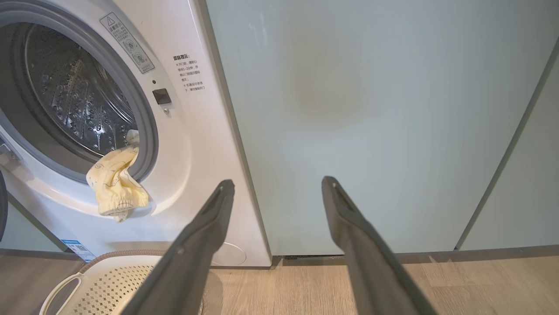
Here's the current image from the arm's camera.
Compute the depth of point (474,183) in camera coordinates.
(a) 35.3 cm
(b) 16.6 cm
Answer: a
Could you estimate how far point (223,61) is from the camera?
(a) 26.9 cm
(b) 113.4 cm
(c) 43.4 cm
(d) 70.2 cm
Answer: a
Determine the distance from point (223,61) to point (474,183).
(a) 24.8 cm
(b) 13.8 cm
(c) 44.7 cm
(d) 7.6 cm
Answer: c
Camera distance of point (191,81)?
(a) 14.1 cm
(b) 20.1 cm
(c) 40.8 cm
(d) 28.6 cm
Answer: d
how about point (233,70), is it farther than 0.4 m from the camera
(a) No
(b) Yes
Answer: a
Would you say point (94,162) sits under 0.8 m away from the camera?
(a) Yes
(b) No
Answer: a
